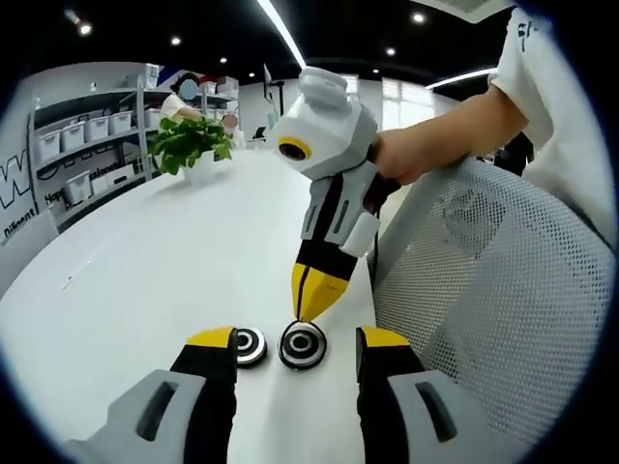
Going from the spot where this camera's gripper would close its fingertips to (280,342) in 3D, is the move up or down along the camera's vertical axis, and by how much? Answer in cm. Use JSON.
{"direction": "down", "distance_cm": 4.2}

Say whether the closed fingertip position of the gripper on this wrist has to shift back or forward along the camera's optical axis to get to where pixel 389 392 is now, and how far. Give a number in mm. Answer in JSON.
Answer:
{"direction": "back", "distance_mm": 66}

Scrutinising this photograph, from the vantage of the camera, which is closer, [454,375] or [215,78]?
[454,375]

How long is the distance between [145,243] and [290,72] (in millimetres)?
6082

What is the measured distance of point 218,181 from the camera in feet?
2.44

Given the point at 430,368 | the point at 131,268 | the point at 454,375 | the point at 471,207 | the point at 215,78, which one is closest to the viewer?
the point at 454,375

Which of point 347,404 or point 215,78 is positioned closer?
point 347,404

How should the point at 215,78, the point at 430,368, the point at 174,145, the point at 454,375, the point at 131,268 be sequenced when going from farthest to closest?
the point at 215,78 > the point at 174,145 > the point at 131,268 > the point at 430,368 > the point at 454,375

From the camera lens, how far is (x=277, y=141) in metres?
0.15

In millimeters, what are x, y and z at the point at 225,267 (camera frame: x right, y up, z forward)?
(-120, -48, 288)

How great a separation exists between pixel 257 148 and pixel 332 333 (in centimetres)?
193.5

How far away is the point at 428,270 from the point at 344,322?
10.9cm

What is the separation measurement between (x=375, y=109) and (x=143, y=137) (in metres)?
5.56

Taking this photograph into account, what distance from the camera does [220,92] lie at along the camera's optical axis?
3.27m

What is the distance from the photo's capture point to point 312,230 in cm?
18.1

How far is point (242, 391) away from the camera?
134 mm

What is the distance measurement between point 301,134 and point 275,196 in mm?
431

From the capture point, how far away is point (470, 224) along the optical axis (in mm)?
157

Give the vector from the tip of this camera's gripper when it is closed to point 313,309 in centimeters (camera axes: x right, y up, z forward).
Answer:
(0.3, 0.0, 3.8)

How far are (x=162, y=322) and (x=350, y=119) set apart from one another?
289 mm

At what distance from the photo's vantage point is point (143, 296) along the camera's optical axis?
8.64 inches

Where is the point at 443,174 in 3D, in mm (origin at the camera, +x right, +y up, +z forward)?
(180, 79, 215)

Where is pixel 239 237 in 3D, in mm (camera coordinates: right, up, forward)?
(-123, -4, 365)

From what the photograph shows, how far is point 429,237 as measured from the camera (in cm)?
20.9

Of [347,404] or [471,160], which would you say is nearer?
[347,404]

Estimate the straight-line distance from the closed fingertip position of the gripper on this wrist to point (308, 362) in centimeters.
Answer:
6.1

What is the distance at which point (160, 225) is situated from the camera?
0.42m
